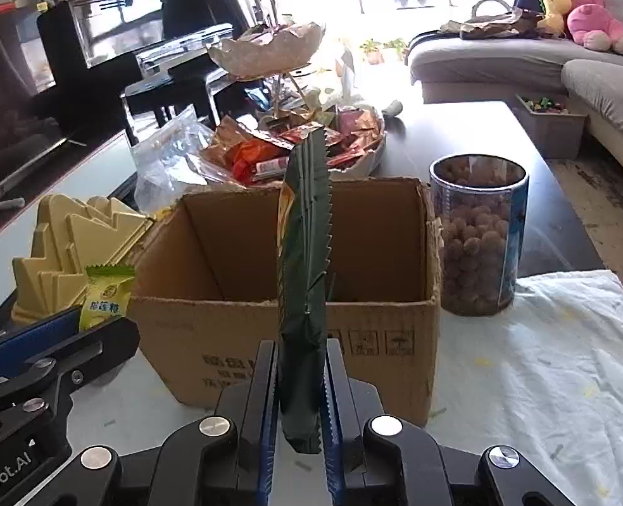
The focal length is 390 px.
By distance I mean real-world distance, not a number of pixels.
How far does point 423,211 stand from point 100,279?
242 mm

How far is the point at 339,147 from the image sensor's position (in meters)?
0.547

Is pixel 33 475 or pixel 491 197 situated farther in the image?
pixel 491 197

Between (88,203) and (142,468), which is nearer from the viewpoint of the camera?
(142,468)

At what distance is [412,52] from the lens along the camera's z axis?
5.748 ft

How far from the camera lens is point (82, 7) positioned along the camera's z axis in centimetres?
132.2

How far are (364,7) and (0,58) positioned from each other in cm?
350.0

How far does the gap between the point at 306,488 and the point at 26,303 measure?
34.2cm

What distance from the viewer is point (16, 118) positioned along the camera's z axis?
4.307 feet

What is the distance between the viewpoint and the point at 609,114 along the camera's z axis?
3.302 ft

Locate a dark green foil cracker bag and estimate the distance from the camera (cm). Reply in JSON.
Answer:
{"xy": [305, 279], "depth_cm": 9.1}

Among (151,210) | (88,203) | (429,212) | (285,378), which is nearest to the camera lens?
(285,378)

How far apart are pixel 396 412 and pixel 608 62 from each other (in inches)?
69.47

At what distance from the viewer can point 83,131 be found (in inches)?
62.95

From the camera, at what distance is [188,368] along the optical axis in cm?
29.3

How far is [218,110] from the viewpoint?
2.051 m

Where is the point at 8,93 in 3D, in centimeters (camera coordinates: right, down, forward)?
(-134.7, -71.1, 124.2)

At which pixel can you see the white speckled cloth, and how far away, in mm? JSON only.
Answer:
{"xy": [577, 380], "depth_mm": 281}

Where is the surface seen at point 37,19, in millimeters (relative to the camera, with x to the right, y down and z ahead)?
(-1310, -1127, 1279)
